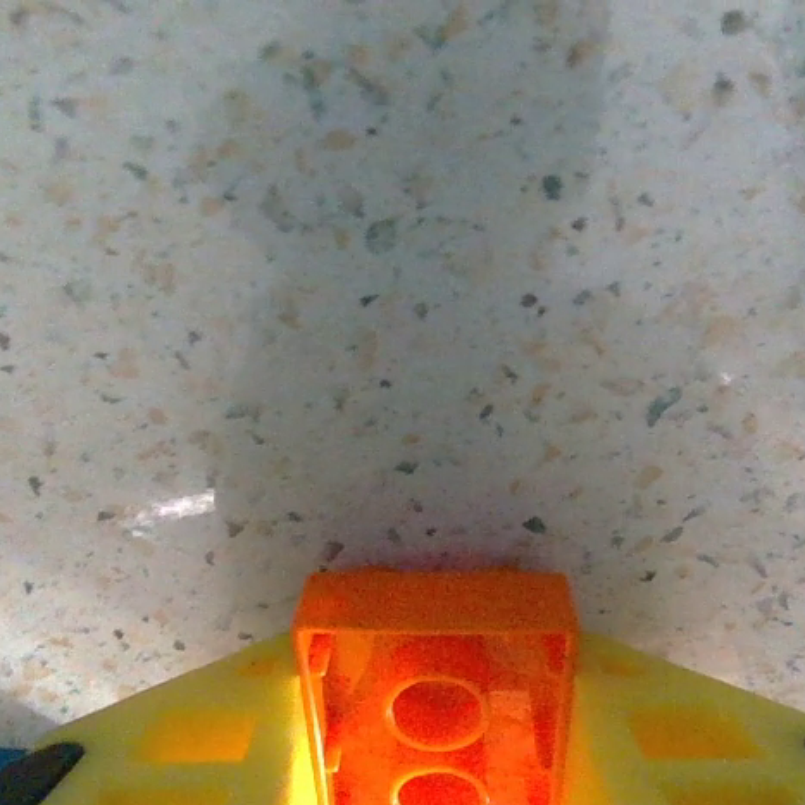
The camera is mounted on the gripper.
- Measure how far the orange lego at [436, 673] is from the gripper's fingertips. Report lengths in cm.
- 1.3 cm.
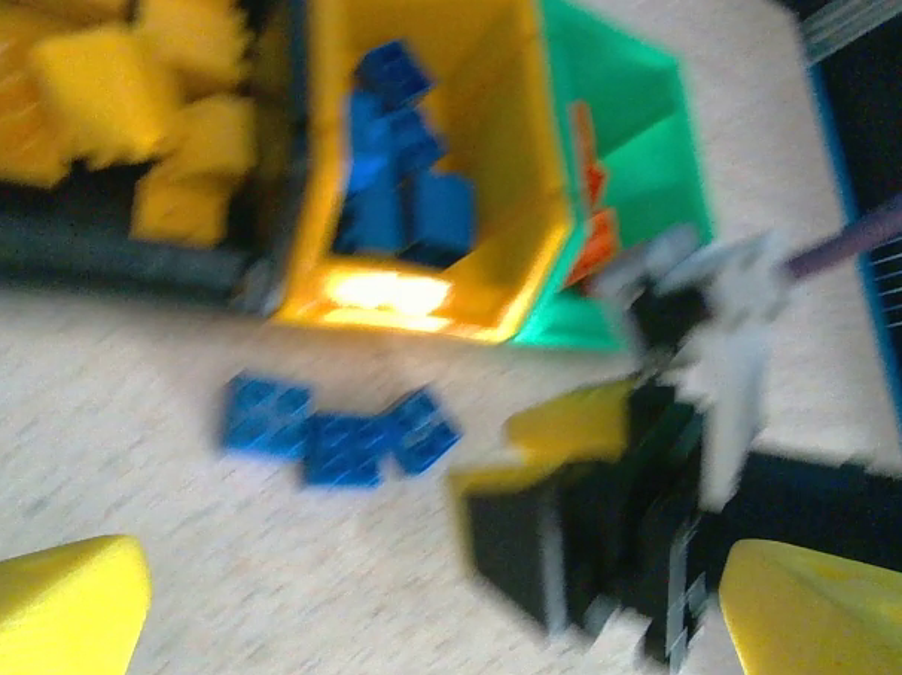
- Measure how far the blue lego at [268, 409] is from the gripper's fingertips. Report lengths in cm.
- 15.6 cm.
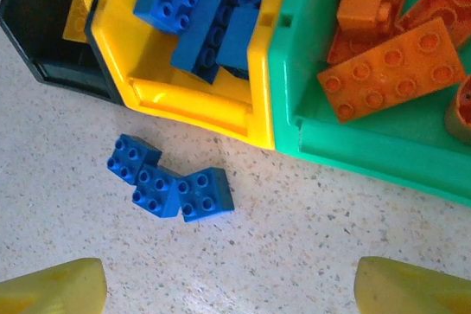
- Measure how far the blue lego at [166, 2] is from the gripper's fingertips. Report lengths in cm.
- 17.8 cm.
